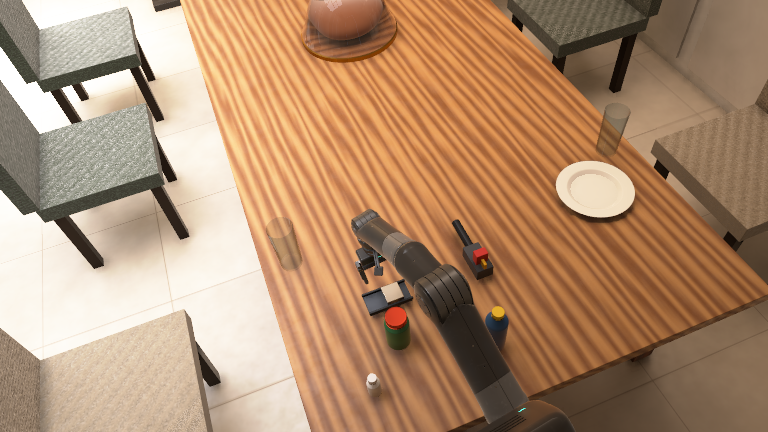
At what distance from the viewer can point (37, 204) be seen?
2.543m

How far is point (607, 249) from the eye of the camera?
1.866 meters

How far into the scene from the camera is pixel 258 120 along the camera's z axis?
2.395m

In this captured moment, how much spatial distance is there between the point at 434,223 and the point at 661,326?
75.7 cm

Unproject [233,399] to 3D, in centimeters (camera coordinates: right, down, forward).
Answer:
(-63.4, 77.3, 246.0)

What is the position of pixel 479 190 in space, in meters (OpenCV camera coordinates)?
(0.338, -0.090, 2.064)

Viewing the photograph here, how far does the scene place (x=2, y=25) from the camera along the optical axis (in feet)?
9.487

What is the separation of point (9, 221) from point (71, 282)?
652mm

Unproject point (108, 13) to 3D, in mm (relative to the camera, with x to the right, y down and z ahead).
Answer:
(-1668, -1226, 3534)

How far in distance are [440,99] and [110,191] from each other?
1.517m

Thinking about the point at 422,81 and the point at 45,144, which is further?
the point at 45,144

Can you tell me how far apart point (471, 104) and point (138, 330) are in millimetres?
1536

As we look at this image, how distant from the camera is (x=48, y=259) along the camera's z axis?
9.894 ft

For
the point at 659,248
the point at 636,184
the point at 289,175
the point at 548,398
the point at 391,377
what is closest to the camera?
the point at 391,377

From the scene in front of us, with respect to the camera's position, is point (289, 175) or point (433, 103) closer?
point (289, 175)

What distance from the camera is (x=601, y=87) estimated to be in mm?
3506

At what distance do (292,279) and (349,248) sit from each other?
0.214m

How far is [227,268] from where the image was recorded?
288.9 cm

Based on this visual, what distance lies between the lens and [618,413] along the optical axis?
7.535 ft

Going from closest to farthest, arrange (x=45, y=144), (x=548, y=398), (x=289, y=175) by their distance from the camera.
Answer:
(x=289, y=175) < (x=548, y=398) < (x=45, y=144)

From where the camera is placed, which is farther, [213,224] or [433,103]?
[213,224]

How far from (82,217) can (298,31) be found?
1574 millimetres

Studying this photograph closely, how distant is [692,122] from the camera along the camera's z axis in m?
3.262
